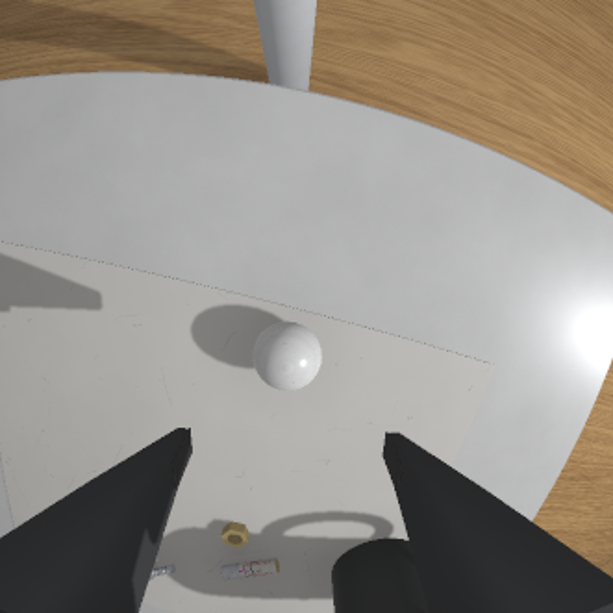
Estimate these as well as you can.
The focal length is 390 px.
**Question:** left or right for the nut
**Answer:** left

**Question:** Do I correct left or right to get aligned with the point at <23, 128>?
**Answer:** left

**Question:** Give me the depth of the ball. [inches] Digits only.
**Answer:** 8.1

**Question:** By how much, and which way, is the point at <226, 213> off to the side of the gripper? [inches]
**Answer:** 1.5 left

